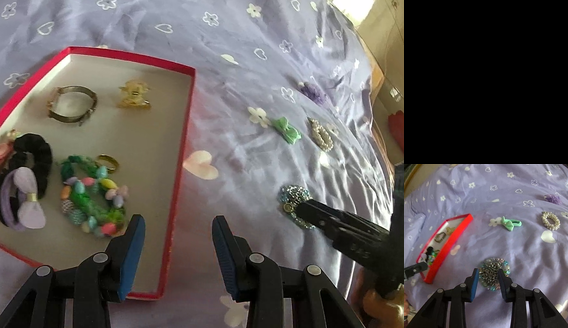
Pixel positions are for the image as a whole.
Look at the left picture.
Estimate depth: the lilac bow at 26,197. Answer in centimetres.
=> It's 10.4cm away.
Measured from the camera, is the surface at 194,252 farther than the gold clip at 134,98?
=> no
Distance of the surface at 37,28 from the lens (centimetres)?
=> The camera is 21.5cm from the surface at 37,28.
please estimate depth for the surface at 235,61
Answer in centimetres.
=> About 36.1cm from the camera.
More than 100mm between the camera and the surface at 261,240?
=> yes
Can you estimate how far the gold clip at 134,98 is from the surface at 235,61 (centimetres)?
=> The distance is about 24.9cm.
